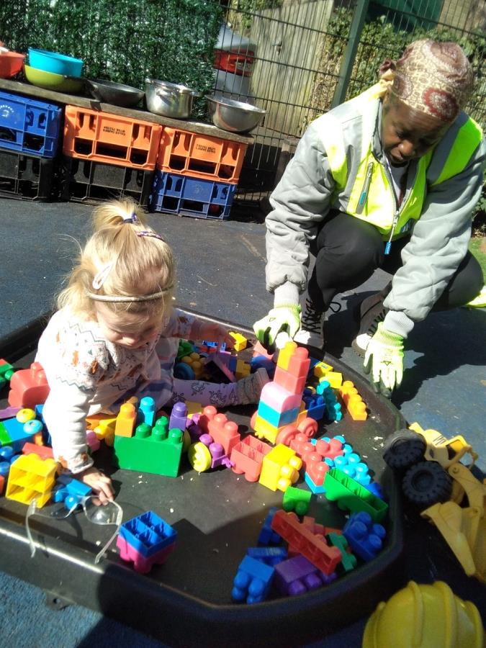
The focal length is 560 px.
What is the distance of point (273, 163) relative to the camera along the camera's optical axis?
4363 millimetres

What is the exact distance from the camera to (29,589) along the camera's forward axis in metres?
1.04

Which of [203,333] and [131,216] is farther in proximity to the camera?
[203,333]

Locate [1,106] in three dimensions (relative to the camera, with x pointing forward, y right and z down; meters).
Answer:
(3.09, -1.34, -1.21)

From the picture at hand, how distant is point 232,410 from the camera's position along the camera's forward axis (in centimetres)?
165

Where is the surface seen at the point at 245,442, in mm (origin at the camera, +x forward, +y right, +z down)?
(1437, 6, 306)

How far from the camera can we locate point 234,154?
3.62m

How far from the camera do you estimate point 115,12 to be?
3.71 metres

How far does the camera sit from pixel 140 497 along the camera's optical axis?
127 centimetres

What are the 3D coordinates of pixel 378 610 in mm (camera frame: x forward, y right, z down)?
(1059, 258, 545)

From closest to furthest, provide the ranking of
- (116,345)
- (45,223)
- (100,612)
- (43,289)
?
1. (100,612)
2. (116,345)
3. (43,289)
4. (45,223)

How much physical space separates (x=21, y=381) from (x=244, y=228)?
2547 millimetres

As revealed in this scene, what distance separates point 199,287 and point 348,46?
247cm

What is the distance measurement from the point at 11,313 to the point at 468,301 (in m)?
1.69

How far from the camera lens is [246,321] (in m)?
2.35

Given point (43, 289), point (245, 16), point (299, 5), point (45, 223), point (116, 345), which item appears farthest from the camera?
point (299, 5)

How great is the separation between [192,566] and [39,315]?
1.23 m

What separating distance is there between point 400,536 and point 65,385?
0.79 m

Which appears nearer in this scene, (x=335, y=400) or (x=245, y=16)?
(x=335, y=400)

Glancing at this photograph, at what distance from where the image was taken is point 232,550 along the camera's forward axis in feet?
3.88

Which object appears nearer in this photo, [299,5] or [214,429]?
[214,429]

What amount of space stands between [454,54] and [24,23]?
3.27 metres

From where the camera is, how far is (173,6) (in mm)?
3768
